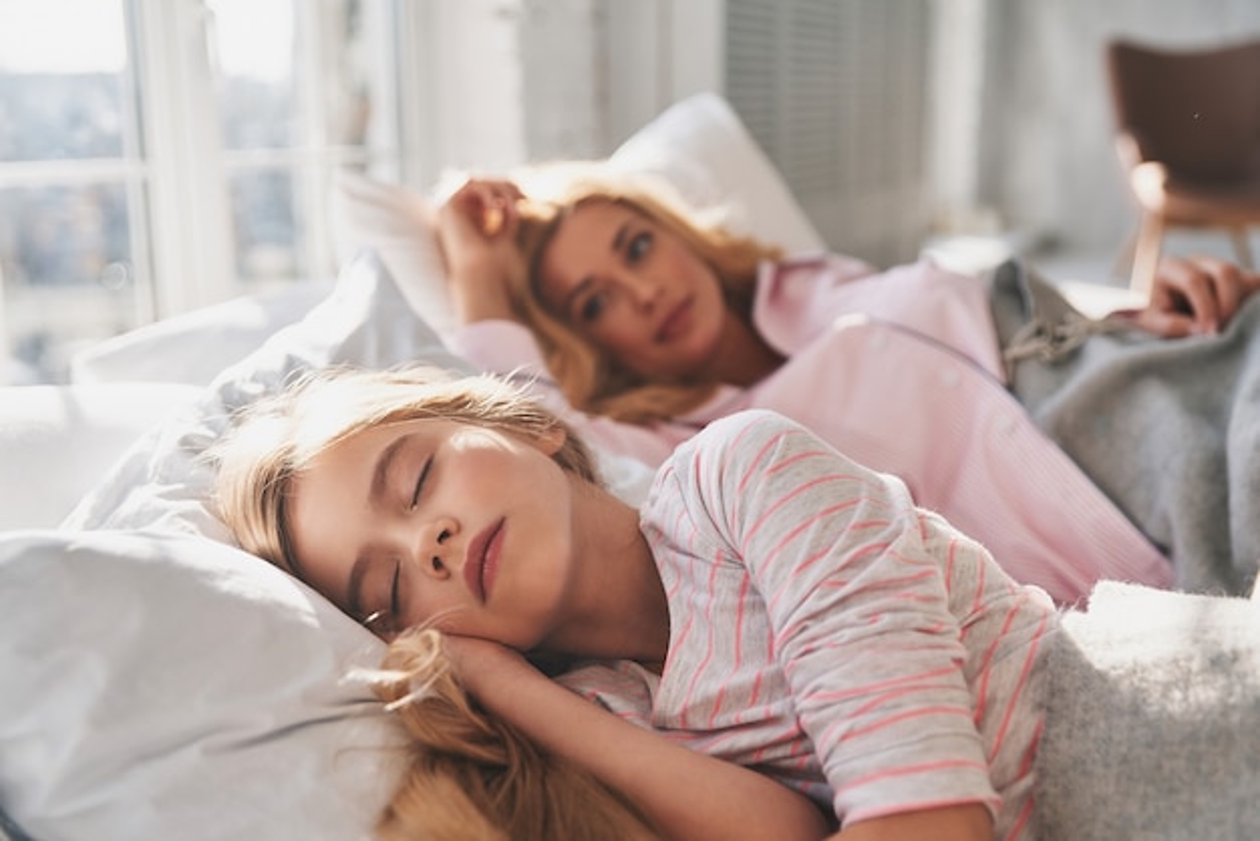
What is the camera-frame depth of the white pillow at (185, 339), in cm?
142.2
